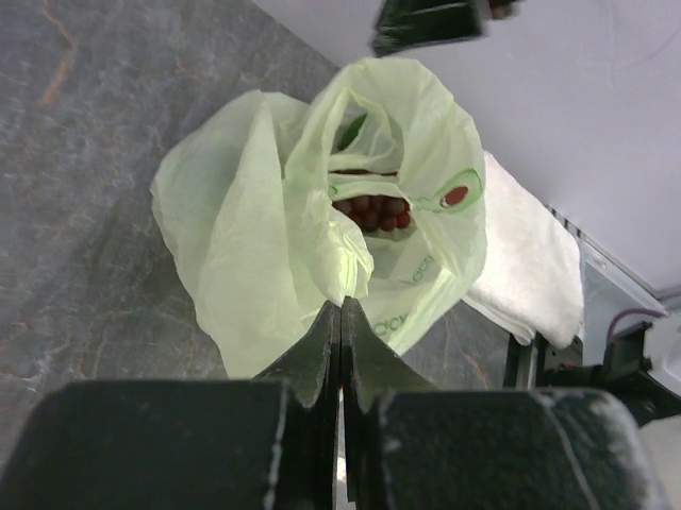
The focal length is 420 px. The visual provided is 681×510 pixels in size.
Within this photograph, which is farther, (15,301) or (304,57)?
(304,57)

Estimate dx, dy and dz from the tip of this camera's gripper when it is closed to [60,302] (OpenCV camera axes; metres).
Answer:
(-0.207, 0.015, 0.152)

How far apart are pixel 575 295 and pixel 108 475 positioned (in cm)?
58.3

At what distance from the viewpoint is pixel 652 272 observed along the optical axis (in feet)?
2.317

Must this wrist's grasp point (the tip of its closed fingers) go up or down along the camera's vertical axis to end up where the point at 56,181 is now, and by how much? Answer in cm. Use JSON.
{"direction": "up", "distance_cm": 7.9}

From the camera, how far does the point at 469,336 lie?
0.482 meters

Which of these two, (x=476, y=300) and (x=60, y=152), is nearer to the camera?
(x=60, y=152)

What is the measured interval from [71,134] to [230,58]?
197mm

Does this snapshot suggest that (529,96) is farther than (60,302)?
Yes

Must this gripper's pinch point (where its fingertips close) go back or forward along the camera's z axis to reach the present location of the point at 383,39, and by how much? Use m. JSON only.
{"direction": "forward", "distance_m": 0.136}

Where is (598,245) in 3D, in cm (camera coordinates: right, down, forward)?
(42.2, -1.8, 69.3)

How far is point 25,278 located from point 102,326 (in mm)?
62

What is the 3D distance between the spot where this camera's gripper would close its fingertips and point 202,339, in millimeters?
228

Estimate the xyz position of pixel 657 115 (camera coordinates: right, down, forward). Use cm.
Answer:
(38.6, -17.6, 51.2)

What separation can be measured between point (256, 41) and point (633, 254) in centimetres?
67.0

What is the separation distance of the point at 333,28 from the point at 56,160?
383 millimetres

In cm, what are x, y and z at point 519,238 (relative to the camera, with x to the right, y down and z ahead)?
(21.7, -2.3, 52.2)

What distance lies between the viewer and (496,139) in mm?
608

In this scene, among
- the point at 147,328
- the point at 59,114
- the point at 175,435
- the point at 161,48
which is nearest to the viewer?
the point at 175,435

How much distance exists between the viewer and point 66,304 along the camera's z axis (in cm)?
30.2

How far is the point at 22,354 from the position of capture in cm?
27.9

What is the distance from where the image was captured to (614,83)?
1.643 feet

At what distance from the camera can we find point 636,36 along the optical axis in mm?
458

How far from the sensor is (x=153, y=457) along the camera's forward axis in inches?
1.21

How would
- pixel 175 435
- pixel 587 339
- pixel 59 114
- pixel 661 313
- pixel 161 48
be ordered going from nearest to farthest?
pixel 175 435 → pixel 59 114 → pixel 161 48 → pixel 587 339 → pixel 661 313

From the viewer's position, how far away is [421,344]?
44.4 centimetres

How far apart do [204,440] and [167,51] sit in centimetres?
49.3
